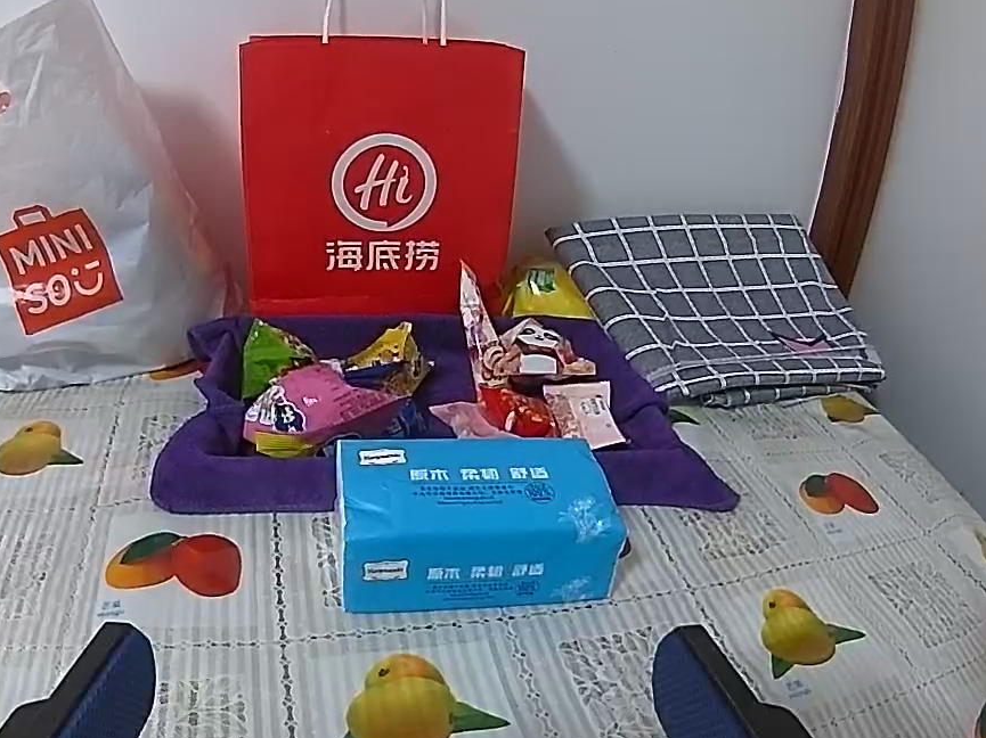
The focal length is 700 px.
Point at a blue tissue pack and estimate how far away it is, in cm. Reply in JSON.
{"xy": [445, 523], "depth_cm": 35.6}
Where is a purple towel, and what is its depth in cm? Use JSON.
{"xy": [210, 470], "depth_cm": 42.2}
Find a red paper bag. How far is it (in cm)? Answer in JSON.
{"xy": [374, 147], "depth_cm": 51.6}
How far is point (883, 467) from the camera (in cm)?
51.2
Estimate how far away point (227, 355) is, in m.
0.536
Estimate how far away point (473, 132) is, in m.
0.521
